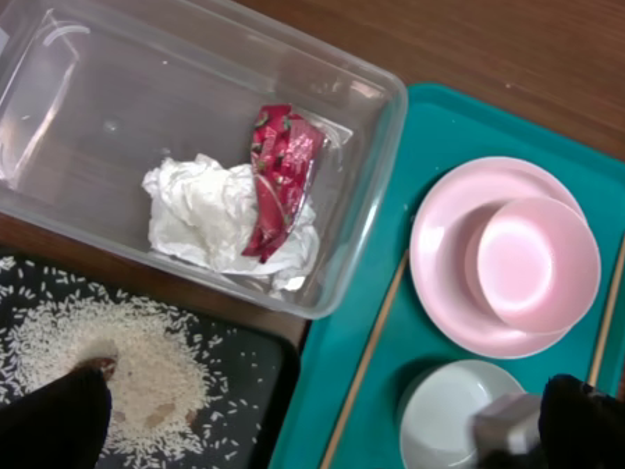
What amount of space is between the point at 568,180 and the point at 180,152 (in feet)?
1.245

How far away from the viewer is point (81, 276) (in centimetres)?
37.7

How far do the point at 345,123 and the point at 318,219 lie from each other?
0.303 feet

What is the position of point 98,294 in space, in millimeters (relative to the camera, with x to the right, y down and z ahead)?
(-176, 49, 377)

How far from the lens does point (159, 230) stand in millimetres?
339

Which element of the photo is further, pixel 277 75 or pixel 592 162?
pixel 592 162

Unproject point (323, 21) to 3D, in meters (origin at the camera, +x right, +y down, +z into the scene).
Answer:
(0.011, -0.204, 0.431)

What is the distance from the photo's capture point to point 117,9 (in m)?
0.380

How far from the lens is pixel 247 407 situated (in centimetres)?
38.8

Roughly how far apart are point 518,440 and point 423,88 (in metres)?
0.336

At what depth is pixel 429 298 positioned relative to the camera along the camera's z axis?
40.7 centimetres

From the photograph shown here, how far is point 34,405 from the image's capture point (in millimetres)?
75

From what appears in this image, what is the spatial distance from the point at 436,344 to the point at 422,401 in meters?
0.052

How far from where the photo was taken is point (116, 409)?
0.368 meters

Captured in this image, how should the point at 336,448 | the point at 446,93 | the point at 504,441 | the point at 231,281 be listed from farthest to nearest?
1. the point at 446,93
2. the point at 336,448
3. the point at 231,281
4. the point at 504,441

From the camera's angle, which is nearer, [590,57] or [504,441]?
[504,441]

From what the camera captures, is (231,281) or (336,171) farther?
(336,171)

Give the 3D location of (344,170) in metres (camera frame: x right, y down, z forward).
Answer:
(0.029, -0.058, 0.411)

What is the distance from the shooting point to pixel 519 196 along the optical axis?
1.419 ft

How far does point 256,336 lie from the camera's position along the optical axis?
1.292 feet

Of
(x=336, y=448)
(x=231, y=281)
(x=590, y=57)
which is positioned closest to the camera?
(x=231, y=281)

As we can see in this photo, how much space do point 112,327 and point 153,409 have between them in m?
0.075

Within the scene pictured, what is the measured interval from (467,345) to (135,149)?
33.5 centimetres
